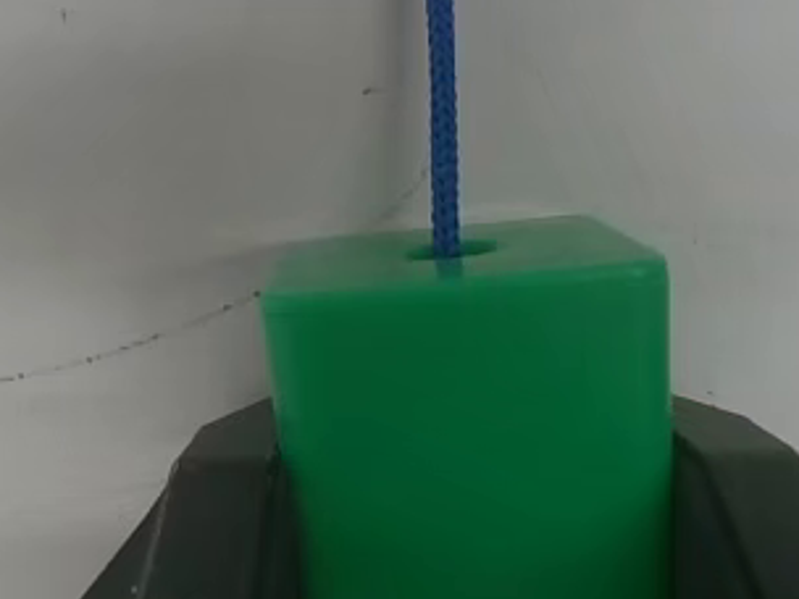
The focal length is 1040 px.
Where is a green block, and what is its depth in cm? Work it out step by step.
Location: (471, 405)
Edges: (281, 454), (668, 419)
Size in the image = sqrt((668 - 281)^2 + (454 - 419)^2) = 389 px
Actual size ≈ 2.9 cm
Distance = focal length * actual size / size in the image = 1040 * 2.9 / 389 = 7.8 cm
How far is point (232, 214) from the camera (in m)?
0.103
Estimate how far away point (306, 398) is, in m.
0.076
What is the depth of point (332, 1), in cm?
9.7
